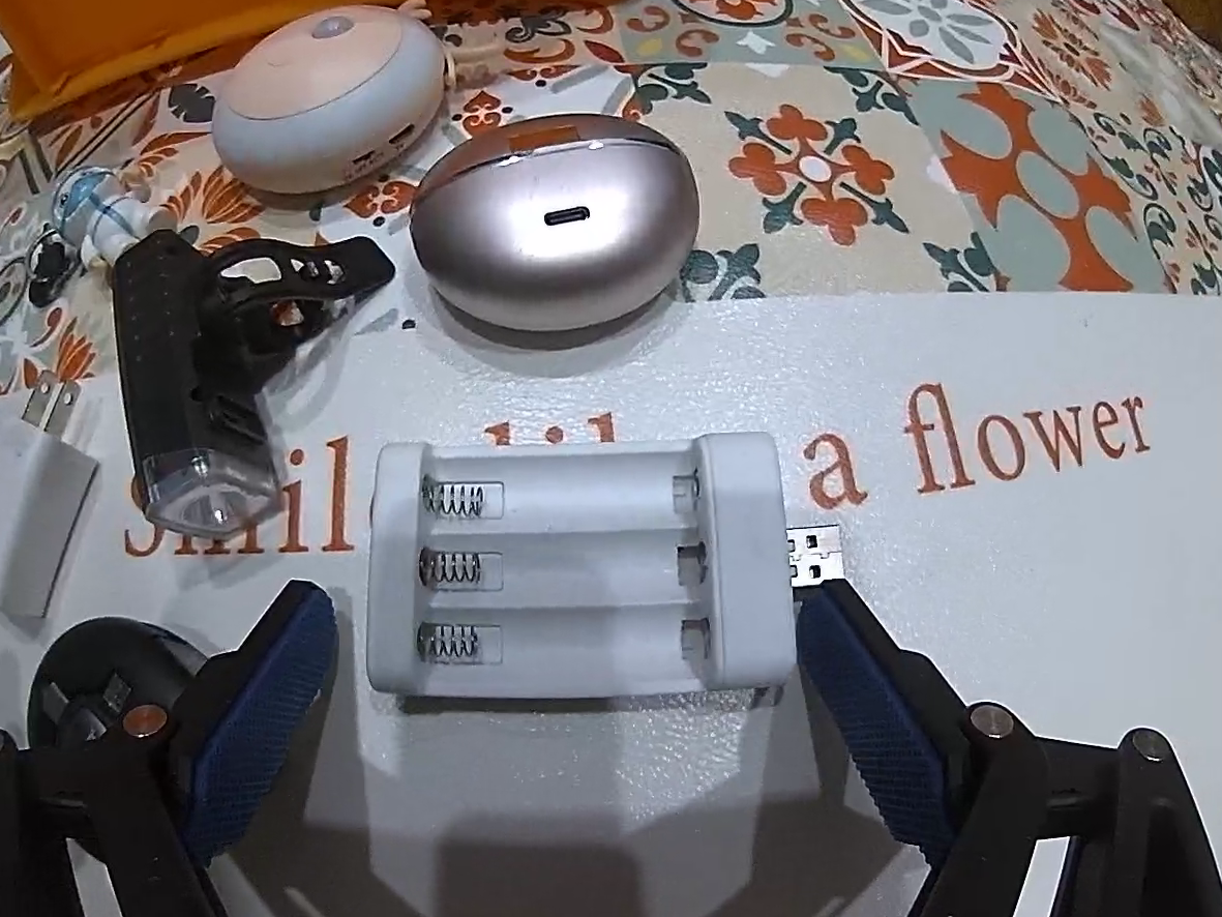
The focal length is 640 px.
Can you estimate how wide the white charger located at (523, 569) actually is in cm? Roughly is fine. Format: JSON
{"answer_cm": 5}
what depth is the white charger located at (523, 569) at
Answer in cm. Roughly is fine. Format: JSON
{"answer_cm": 11}
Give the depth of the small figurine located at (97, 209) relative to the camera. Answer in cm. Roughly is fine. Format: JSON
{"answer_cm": 15}
